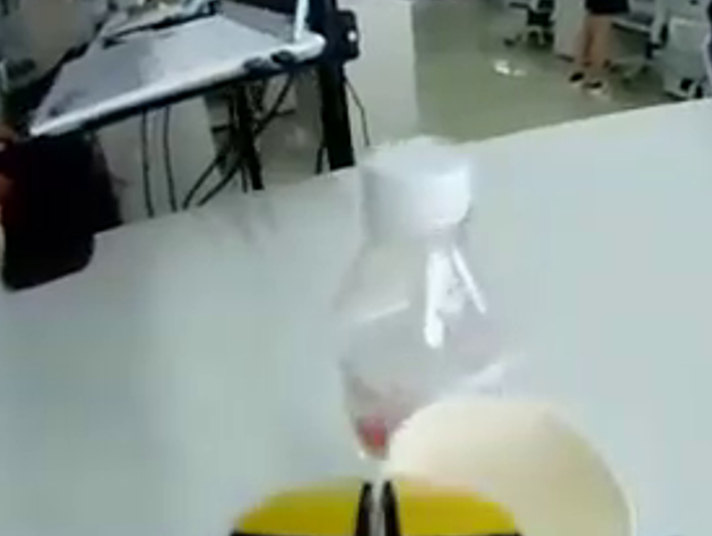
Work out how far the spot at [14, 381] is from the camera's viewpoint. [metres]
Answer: 0.338
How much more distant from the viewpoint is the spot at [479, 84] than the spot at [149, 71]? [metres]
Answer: 2.865
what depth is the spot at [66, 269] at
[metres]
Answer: 0.450
